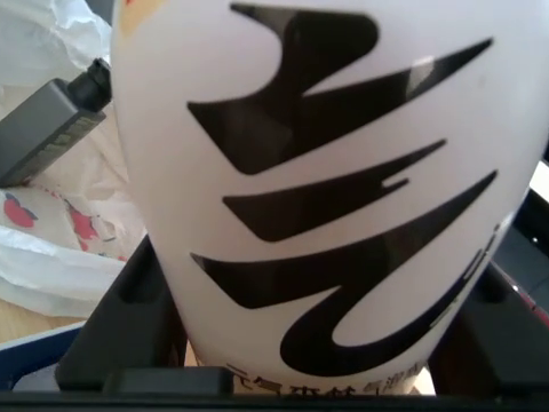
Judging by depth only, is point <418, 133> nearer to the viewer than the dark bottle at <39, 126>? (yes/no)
Yes.
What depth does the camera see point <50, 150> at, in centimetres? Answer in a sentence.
Along the camera's viewing axis, point <50, 150> is 32.8 cm out.
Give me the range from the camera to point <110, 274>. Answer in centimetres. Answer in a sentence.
The range from the camera to point <110, 274> is 24.7 cm.
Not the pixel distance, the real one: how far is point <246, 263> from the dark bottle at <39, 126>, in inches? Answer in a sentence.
The distance separating point <246, 263> and the dark bottle at <39, 126> is roughly 12.6 in.
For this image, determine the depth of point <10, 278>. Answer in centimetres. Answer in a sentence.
Point <10, 278> is at a depth of 22.4 cm.
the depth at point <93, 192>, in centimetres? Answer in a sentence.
Point <93, 192> sits 42.8 cm from the camera.
